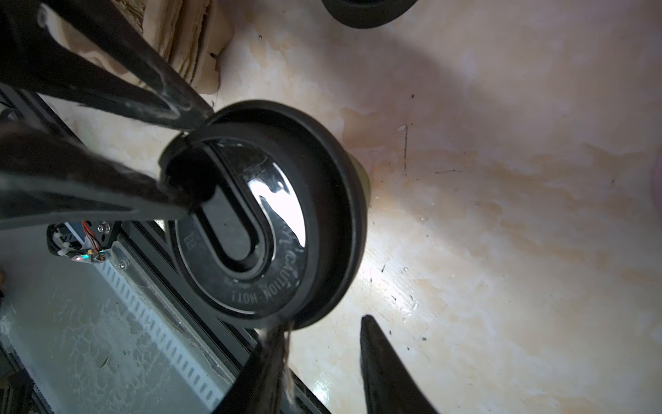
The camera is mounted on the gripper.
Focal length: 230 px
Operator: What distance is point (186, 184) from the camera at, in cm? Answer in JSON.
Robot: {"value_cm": 8.4}
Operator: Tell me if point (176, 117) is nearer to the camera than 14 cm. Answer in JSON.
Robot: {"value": true}
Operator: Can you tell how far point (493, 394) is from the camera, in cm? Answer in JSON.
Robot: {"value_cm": 17.0}
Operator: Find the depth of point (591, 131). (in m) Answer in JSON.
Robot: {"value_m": 0.135}
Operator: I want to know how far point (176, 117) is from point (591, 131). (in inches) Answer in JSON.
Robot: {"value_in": 8.7}
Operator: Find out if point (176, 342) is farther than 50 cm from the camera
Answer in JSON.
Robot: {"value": false}
